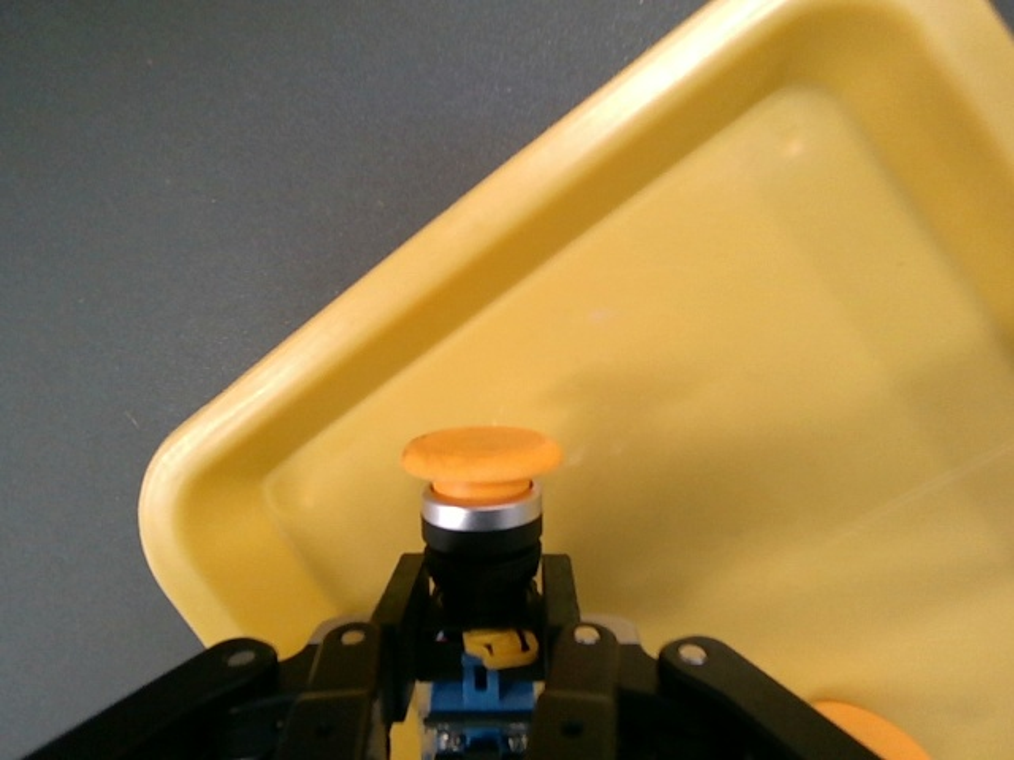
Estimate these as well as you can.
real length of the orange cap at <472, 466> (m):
0.036
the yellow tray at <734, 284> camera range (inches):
7.0
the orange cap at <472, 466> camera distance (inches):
5.3
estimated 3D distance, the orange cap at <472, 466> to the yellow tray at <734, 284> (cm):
9.7
